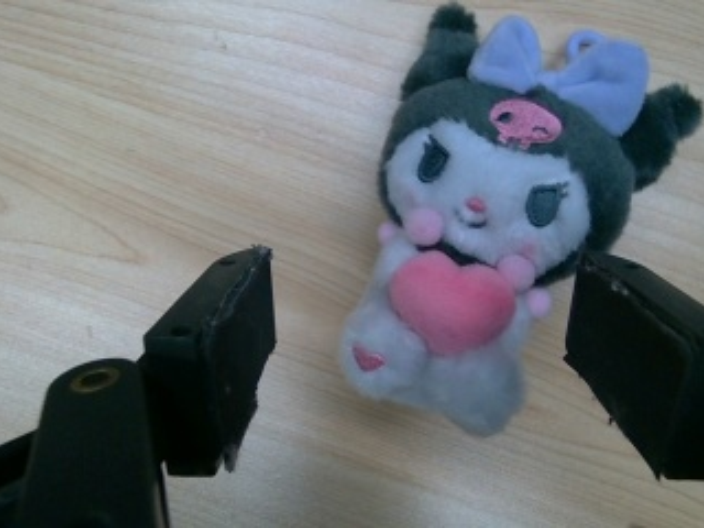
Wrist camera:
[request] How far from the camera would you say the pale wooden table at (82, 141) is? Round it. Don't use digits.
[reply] seventeen centimetres
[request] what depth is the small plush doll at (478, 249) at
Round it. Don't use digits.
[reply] twelve centimetres
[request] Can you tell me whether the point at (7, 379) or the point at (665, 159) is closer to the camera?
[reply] the point at (665, 159)
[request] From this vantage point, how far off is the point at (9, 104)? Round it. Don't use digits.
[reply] seventeen centimetres
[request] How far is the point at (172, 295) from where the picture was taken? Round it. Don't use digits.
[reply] seventeen centimetres
